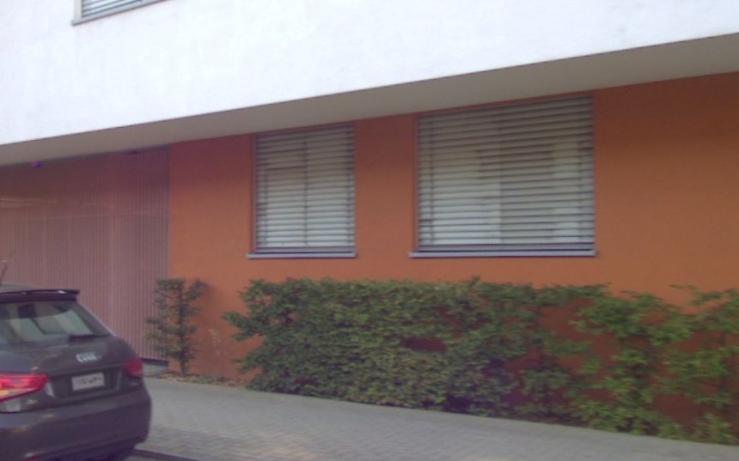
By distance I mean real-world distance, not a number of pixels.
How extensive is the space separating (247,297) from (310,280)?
79cm

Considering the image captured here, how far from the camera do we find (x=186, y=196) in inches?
452

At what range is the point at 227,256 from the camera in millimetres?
11073

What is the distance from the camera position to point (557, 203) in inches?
363

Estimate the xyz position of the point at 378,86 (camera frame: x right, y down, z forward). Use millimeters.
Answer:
(55, -1333, 8364)

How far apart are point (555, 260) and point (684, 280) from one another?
1.16 m

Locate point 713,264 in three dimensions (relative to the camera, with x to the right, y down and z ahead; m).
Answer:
(2.99, 0.30, 8.45)

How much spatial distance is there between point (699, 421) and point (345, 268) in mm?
3845

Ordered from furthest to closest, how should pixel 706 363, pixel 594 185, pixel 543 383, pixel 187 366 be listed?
1. pixel 187 366
2. pixel 594 185
3. pixel 543 383
4. pixel 706 363

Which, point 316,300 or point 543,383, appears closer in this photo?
point 543,383

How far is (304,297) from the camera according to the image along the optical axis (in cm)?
975

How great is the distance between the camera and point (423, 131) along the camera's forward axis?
32.7 feet

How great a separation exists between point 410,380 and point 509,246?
171cm

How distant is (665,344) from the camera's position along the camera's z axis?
8.02m

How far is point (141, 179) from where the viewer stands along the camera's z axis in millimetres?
11930

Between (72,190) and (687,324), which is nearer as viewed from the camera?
(687,324)

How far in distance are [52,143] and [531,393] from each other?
22.7ft

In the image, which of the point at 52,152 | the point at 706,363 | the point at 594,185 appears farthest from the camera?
the point at 52,152

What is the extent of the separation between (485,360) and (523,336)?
1.97ft

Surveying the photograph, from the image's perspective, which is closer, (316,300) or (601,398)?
(601,398)

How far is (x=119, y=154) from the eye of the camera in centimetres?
1233

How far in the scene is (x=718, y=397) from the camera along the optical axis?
7934mm

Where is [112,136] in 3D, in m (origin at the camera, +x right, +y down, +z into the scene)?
(-3.31, -1.20, 10.71)
